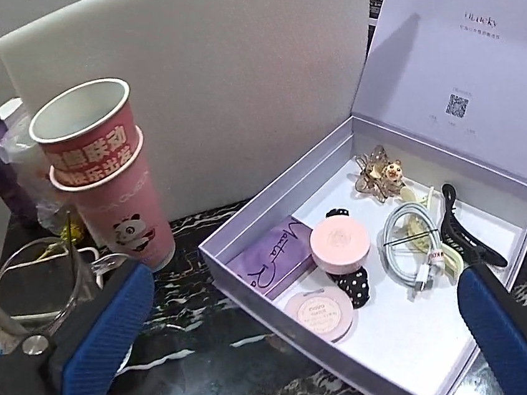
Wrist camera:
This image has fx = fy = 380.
(1) Do you think the gold flower clip is narrow enough for the gripper fingers if they open to 10 centimeters? (yes/no)
Solution: yes
(2) Which direction on screen, down or up, brings the gold flower clip to the pink compact?
Solution: down
(3) Where is the white foam board @ 192,57 relative to the purple card in the image, left or right?
Solution: left
(4) Which is it in the photo: is the open lavender box @ 429,344 up or down from the purple card?
Solution: down
(5) What should the robot do to move the white foam board @ 192,57 to where the open lavender box @ 429,344 is? Give the distances along the camera's left/right, up/down and forward/back.
Solution: right 19.4 centimeters / down 23.3 centimeters / back 4.0 centimeters
(6) What 3D move in camera directions (left/right, up/down, forward/back) takes the pink jar @ 340,246 to the position of the gold flower clip @ 379,173?
Solution: right 5.0 centimeters / up 5.5 centimeters / forward 9.0 centimeters
(7) The white foam board @ 192,57 is fixed in place; which horizontal direction should the pink compact be shifted to reach it?
Solution: left
